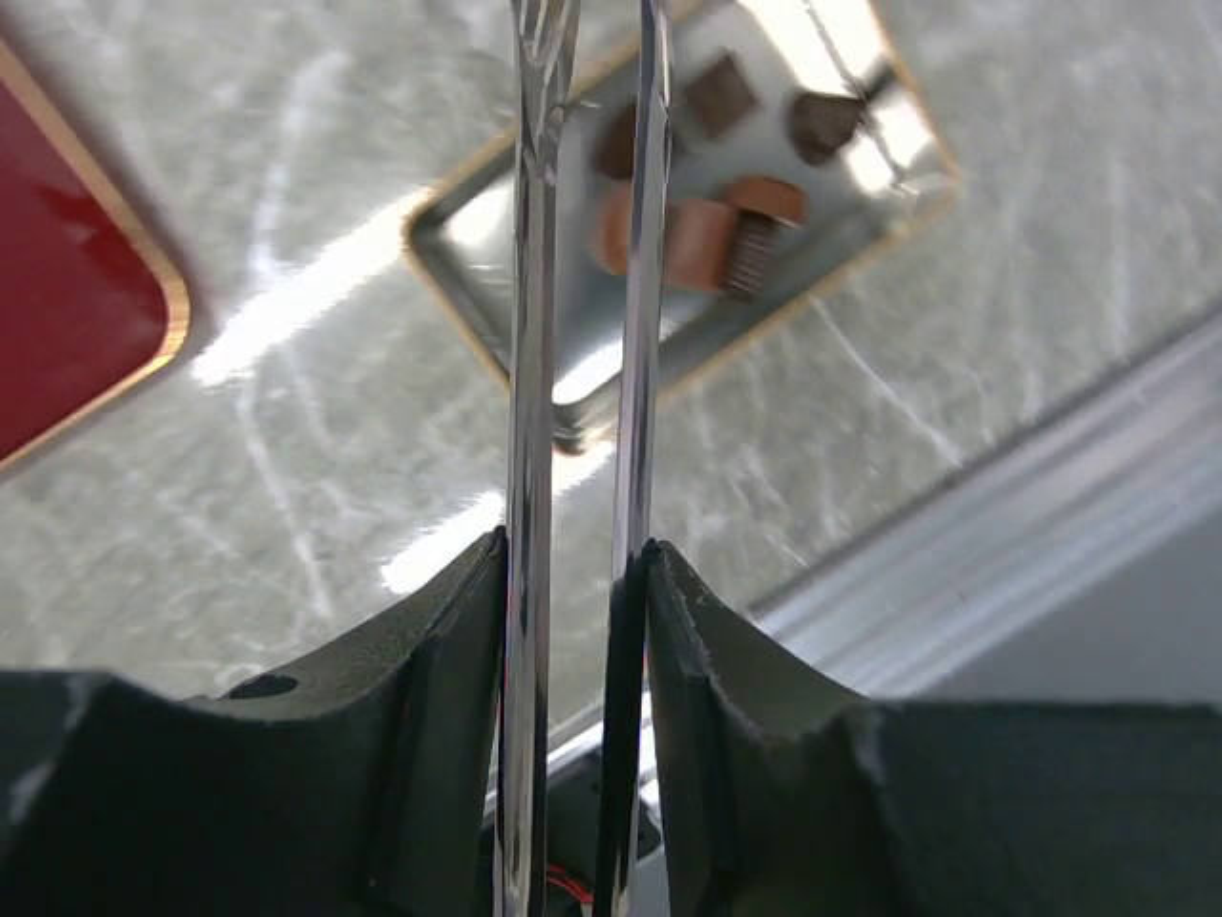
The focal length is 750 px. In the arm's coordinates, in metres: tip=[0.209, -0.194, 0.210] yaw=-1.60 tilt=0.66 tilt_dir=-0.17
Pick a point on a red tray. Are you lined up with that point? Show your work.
Red tray: at (96, 310)
Where the gripper would land, going straight down: (551, 401)
Offset right in the picture ≈ -0.192 m
Offset up in the picture ≈ 0.040 m
Picture right, in the arm's axes = (cos(yaw), sin(yaw)) = (cos(-1.60), sin(-1.60)) = (-0.029, -1.000)
Picture up, in the arm's axes = (-sin(yaw), cos(yaw)) = (1.000, -0.029)
Move = offset right * picture right + offset up * picture up = -0.192 * (-0.029, -1.000) + 0.040 * (1.000, -0.029) = (0.046, 0.191) m
Target = tip + move = (0.209, -0.194) + (0.046, 0.191) = (0.255, -0.003) m
Length of the move = sqrt(0.046^2 + 0.191^2) = 0.196 m
Lined up (within 0.02 m)? 0.196 >= 0.02, so no
